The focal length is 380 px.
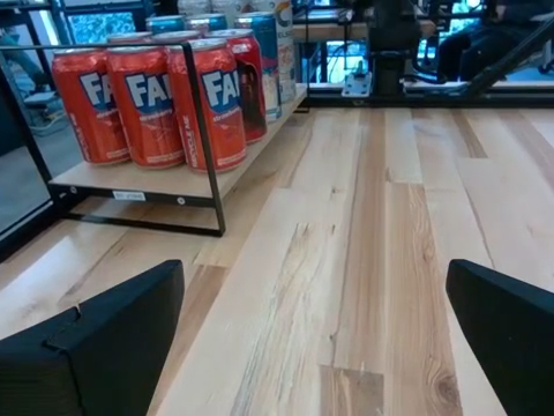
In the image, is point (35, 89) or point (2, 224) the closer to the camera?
point (2, 224)

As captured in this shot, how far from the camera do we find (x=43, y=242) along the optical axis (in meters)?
0.400

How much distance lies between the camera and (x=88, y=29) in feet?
15.041

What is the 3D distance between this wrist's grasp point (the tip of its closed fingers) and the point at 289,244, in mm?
265

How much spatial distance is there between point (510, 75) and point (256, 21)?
2.026 feet

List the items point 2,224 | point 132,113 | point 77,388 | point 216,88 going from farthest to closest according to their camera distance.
1. point 2,224
2. point 132,113
3. point 216,88
4. point 77,388

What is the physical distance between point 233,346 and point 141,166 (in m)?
0.243

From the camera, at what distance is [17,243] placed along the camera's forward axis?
0.389m

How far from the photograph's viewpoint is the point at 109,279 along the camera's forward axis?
34.8cm

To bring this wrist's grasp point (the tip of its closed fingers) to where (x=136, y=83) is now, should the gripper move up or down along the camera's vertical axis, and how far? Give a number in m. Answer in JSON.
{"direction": "up", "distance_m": 0.141}

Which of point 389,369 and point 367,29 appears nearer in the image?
point 389,369

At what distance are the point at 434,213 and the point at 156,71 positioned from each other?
0.322 m

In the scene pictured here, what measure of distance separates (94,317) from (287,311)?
23.9 centimetres

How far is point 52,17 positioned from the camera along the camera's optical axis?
3.738 metres

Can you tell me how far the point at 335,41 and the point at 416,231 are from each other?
79.89 inches

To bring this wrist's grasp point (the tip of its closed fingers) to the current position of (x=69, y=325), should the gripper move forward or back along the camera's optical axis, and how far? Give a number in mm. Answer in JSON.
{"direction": "back", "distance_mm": 42}

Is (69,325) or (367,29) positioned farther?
(367,29)

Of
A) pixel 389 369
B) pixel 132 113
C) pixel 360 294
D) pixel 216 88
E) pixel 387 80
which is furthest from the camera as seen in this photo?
pixel 387 80

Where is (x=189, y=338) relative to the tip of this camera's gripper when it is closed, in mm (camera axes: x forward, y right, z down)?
(171, -77, 78)

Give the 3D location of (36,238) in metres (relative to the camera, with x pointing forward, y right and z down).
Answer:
(0.406, -0.262, 0.033)

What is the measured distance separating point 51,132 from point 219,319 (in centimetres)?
370.2

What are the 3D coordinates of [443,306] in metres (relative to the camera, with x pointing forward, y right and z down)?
(0.288, 0.130, 0.077)

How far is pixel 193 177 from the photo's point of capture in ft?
1.296

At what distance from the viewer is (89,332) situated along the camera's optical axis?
64 millimetres

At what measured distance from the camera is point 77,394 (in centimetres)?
6.1

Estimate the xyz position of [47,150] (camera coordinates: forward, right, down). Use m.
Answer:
(2.905, -1.777, -0.443)

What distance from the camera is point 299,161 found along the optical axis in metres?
0.540
